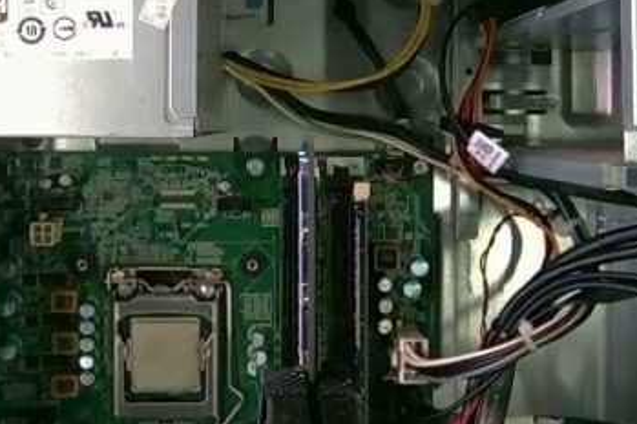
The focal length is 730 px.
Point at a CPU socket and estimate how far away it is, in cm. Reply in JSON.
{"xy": [167, 309], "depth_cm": 31.3}
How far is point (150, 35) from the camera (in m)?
0.178
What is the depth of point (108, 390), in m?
0.315
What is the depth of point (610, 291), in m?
0.246
